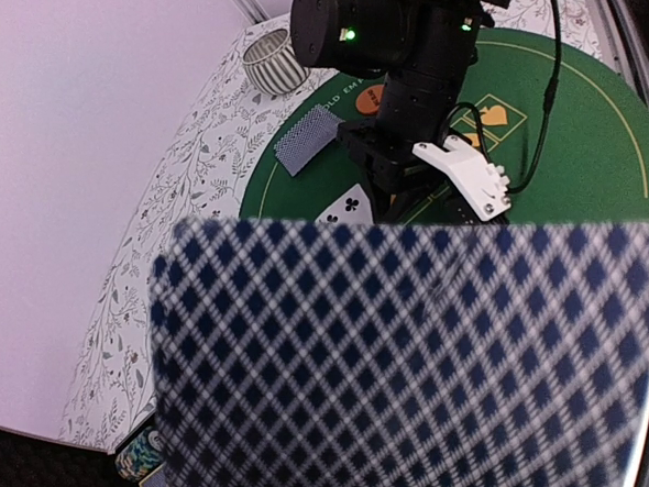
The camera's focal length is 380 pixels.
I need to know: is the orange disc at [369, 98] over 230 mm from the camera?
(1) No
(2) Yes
2
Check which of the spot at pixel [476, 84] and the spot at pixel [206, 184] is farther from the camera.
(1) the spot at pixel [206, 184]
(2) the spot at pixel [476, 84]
1
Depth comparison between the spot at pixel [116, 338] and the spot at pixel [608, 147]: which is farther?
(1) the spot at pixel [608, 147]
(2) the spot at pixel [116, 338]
2
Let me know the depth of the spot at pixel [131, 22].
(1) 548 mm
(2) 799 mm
1
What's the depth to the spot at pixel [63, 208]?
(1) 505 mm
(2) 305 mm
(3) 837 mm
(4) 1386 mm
1
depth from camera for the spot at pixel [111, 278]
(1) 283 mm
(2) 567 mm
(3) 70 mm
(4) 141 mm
2
